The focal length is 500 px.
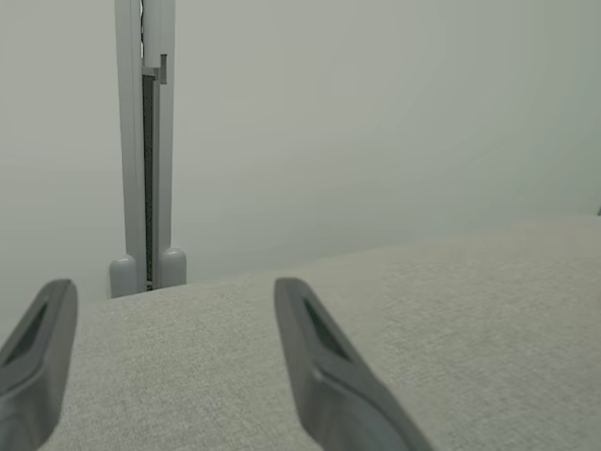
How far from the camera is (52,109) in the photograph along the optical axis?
1.799 feet

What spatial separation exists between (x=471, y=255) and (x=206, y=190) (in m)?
0.359

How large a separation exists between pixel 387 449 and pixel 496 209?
1.059m

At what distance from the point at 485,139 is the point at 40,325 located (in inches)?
38.46

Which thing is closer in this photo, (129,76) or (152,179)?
(129,76)

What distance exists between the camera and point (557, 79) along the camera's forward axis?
1003 millimetres

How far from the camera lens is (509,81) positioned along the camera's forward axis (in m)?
0.938

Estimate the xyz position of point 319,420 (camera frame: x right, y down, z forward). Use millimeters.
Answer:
(3, 32, 82)

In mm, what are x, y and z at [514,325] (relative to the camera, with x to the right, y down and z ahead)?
(147, 71, 382)

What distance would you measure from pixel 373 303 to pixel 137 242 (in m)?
0.406

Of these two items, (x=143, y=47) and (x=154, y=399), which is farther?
(x=143, y=47)

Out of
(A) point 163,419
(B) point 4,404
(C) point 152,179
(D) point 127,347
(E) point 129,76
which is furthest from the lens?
(C) point 152,179

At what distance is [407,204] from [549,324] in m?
0.551

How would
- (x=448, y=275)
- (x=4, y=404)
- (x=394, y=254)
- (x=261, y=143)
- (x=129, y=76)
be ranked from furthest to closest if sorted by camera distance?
(x=261, y=143) → (x=129, y=76) → (x=394, y=254) → (x=448, y=275) → (x=4, y=404)

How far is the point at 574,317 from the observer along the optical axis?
409mm

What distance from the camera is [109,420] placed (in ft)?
0.769

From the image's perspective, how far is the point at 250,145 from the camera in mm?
716

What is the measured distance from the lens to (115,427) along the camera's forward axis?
231mm

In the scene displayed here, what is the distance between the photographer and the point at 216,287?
1.279 ft

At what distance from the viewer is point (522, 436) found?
27.2 centimetres

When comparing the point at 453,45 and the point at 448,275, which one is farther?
the point at 453,45

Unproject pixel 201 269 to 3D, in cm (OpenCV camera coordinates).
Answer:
(-15.0, 6.7, 75.0)

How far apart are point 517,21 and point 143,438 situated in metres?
0.894
